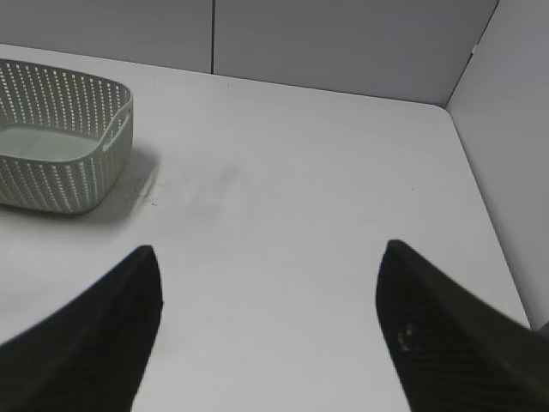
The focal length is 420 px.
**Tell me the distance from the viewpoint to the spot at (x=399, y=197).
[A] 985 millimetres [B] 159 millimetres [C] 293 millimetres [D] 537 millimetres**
[D]

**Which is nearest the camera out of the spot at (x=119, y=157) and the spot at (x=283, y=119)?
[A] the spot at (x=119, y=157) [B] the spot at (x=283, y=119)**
[A]

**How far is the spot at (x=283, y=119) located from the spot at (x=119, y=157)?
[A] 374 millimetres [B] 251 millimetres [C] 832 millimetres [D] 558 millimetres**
[B]

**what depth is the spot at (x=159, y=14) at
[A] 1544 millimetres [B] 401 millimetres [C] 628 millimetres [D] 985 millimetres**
[C]

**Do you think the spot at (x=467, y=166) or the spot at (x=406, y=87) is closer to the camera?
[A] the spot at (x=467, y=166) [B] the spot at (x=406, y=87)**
[A]

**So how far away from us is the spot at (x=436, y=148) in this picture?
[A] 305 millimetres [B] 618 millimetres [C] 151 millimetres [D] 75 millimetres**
[B]

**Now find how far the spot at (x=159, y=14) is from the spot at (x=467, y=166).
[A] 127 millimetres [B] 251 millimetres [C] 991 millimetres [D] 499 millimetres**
[D]

